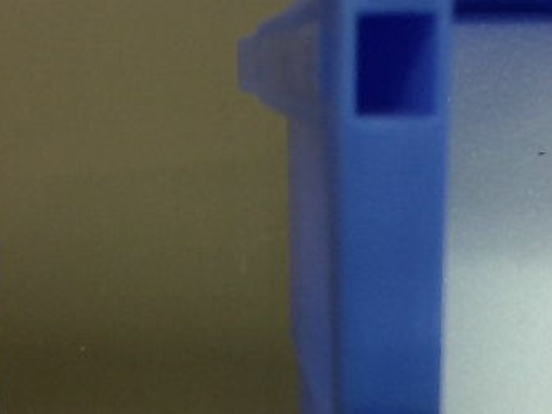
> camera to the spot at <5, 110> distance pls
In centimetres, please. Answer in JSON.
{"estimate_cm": 31.8}
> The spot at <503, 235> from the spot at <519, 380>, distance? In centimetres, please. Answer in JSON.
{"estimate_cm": 5.8}
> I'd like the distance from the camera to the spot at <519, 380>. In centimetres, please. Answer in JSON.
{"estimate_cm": 28.4}
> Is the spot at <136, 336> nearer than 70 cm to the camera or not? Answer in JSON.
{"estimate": true}
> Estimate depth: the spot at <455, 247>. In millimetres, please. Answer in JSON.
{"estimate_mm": 272}
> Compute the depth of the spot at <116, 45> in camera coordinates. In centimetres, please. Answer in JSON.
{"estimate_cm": 31.1}
